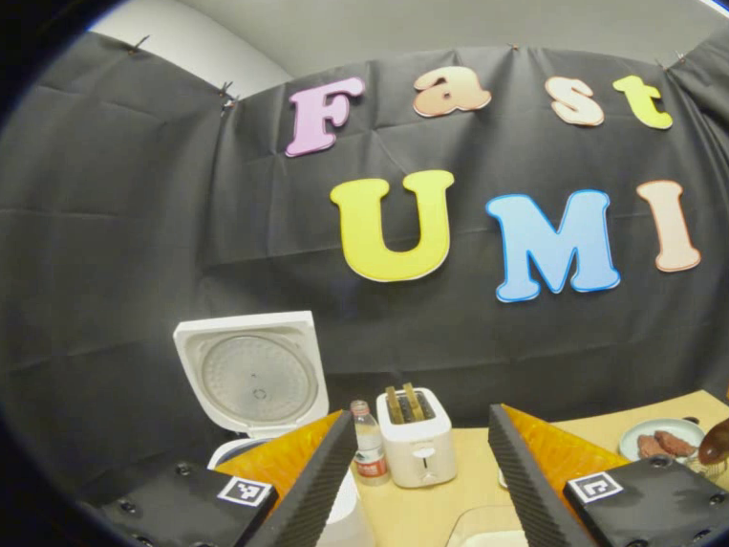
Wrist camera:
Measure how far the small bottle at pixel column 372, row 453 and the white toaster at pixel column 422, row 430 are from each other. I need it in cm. 13.1 cm
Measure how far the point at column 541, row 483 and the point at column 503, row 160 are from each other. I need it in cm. 89.0 cm
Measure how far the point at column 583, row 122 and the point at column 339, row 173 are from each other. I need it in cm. 80.2 cm
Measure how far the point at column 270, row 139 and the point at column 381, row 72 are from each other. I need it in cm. 50.4 cm
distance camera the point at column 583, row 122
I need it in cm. 64.8 cm
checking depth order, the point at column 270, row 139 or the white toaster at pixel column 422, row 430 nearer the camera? The white toaster at pixel column 422, row 430
